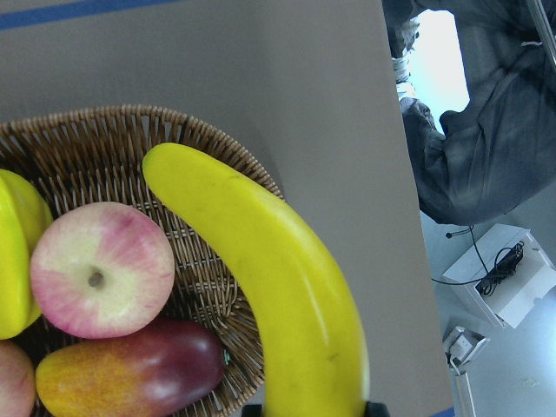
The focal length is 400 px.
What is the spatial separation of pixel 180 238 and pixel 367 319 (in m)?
0.187

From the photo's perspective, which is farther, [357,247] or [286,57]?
[357,247]

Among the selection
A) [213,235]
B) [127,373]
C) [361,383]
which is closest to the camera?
[361,383]

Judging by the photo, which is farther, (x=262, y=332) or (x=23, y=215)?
(x=23, y=215)

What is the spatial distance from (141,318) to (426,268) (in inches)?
10.33

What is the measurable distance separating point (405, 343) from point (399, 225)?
11.3cm

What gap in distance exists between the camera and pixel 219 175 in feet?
0.572

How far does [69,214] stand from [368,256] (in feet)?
0.812

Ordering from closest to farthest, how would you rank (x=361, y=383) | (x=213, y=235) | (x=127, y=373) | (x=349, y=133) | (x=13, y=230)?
(x=361, y=383) → (x=213, y=235) → (x=13, y=230) → (x=127, y=373) → (x=349, y=133)

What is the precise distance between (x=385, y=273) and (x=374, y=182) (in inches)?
3.33

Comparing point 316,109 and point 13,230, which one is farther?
point 316,109

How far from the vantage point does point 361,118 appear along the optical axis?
14.10 inches

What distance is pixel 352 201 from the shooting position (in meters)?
0.361

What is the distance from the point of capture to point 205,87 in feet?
1.078

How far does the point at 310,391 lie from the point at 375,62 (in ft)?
0.999

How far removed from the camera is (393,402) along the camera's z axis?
38.1 cm

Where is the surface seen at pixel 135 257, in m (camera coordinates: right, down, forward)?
(-0.086, 0.030, 0.241)

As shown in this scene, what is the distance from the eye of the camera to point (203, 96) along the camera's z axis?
0.329 metres

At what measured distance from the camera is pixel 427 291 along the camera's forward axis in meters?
0.381

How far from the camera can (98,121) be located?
0.266m

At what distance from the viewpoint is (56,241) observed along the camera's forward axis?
0.231 m

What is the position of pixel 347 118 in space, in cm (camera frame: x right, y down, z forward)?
(6.1, -7.8, 35.5)

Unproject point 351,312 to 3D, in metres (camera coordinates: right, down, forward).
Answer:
(0.027, 0.039, 0.148)
